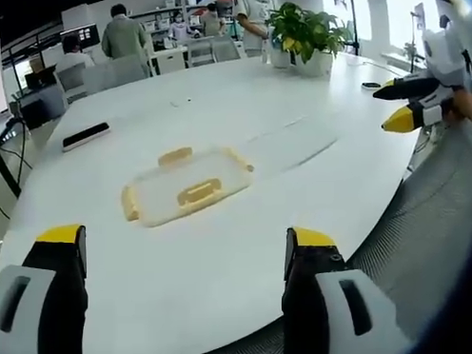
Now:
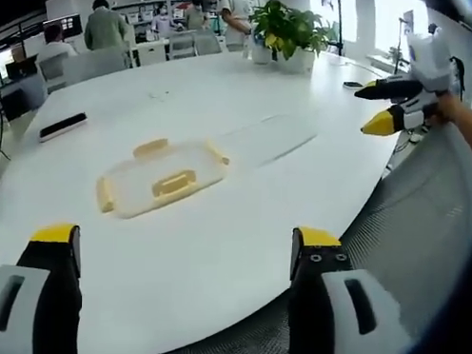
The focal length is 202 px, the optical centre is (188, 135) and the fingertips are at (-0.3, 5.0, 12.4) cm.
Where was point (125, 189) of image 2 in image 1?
[150, 198]
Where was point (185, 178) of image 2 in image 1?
[210, 186]
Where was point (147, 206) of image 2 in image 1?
[173, 215]
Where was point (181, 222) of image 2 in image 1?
[206, 230]
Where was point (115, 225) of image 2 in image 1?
[140, 233]
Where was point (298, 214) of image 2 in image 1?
[319, 219]
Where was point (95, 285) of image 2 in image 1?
[114, 292]
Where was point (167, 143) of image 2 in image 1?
[191, 151]
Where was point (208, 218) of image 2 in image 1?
[234, 226]
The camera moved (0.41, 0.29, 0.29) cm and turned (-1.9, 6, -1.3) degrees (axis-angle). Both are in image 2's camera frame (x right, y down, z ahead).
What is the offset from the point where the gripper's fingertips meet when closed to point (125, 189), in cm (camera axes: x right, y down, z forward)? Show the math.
Match in image 1: (150, 198)
Lens distortion: small
With the camera's turn undone = (150, 198) rotated by (1.9, -6, 1.3) degrees = (127, 191)
Shift in x = 127 − 125 = 2 px, too small to triangulate
Estimated depth ≈ 28.0 cm
Right of the camera ≈ -9.3 cm
Down from the camera ≈ 8.0 cm
From the fingertips = (right, down, depth) − fingertips = (-9.3, 8.0, 28.0) − (-0.3, 5.0, 12.4) = (-9.0, 3.0, 15.6) cm
Between the fingers? no
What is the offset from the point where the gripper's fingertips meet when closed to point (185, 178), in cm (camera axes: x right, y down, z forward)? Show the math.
Match in image 1: (210, 186)
Lens distortion: small
With the camera's turn undone = (210, 186) rotated by (1.9, -6, 1.3) degrees = (188, 179)
Shift in x = 188 − 185 = 3 px, too small to triangulate
Estimated depth ≈ 25.8 cm
Right of the camera = (x − centre x) × depth / focal length = (185 − 188) × 25.8 / 202 = -0.4 cm
Down from the camera = (y − centre y) × depth / focal length = (178 − 135) × 25.8 / 202 = 5.5 cm
From the fingertips = (right, down, depth) − fingertips = (-0.4, 5.5, 25.8) − (-0.3, 5.0, 12.4) = (-0.1, 0.5, 13.4) cm
Between the fingers? no
